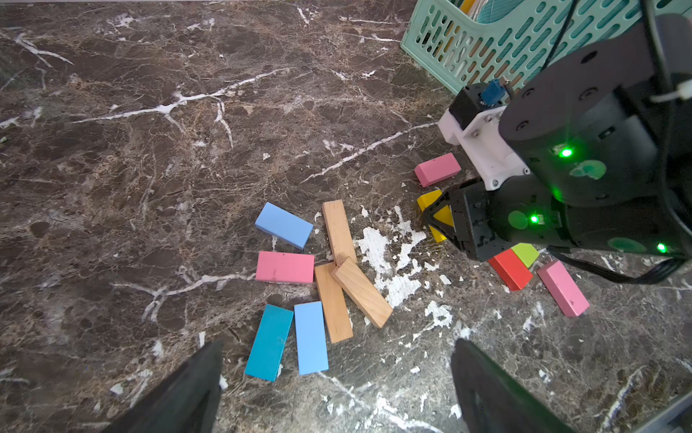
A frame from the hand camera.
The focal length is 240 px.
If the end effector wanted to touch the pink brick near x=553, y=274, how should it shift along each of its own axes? right by 11.1 inches, down by 4.6 inches, forward by 7.3 inches
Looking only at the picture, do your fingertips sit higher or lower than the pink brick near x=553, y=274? lower
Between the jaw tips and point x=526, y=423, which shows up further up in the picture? the jaw tips
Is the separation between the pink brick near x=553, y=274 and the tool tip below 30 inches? yep
